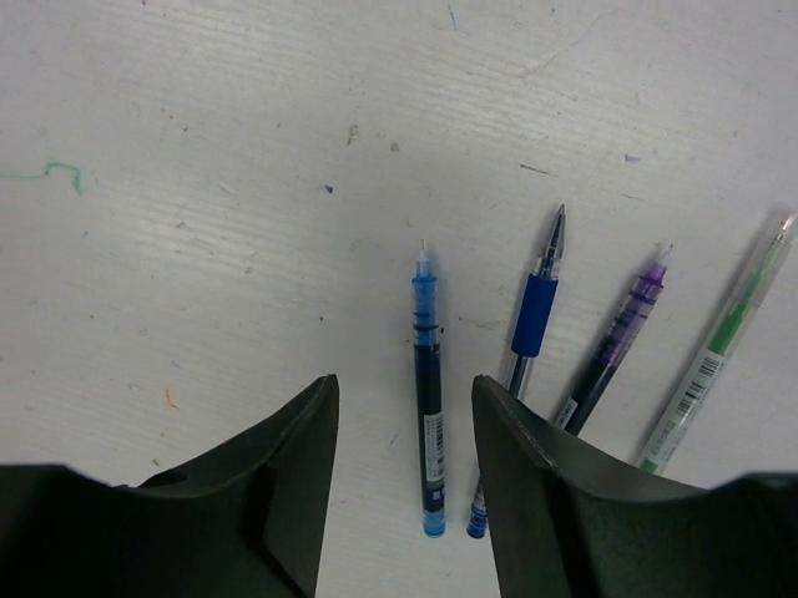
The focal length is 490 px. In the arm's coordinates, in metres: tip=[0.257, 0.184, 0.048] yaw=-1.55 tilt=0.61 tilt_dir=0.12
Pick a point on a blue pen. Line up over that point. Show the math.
Blue pen: at (425, 323)
Spot straight below the gripper: (411, 332)
Gap right in the picture ≈ 0.005 m
Gap up in the picture ≈ 0.004 m
Picture right, in the arm's axes = (cos(yaw), sin(yaw)) = (cos(-1.55), sin(-1.55)) = (0.021, -1.000)
Picture up, in the arm's axes = (-sin(yaw), cos(yaw)) = (1.000, 0.021)
Move = gap right × picture right + gap up × picture up = 0.005 × (0.021, -1.000) + 0.004 × (1.000, 0.021) = (0.004, -0.005) m
Goal = tip + move = (0.257, 0.184) + (0.004, -0.005) = (0.261, 0.179) m
Distance to move = √(0.004² + (-0.005)²) = 0.006 m
Already lined up (within 0.02 m)? 0.006 < 0.02, so yes
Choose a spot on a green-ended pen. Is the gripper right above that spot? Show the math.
Green-ended pen: at (766, 261)
Spot straight below the gripper: (411, 332)
Gap right in the picture ≈ 0.123 m
Gap up in the picture ≈ 0.028 m
Picture right, in the arm's axes = (cos(yaw), sin(yaw)) = (cos(-1.55), sin(-1.55)) = (0.021, -1.000)
Picture up, in the arm's axes = (-sin(yaw), cos(yaw)) = (1.000, 0.021)
Move = gap right × picture right + gap up × picture up = 0.123 × (0.021, -1.000) + 0.028 × (1.000, 0.021) = (0.031, -0.122) m
Goal = tip + move = (0.257, 0.184) + (0.031, -0.122) = (0.288, 0.062) m
Distance to move = √(0.031² + (-0.122)²) = 0.126 m
Lined up (within 0.02 m)? 0.126 ≥ 0.02, so no
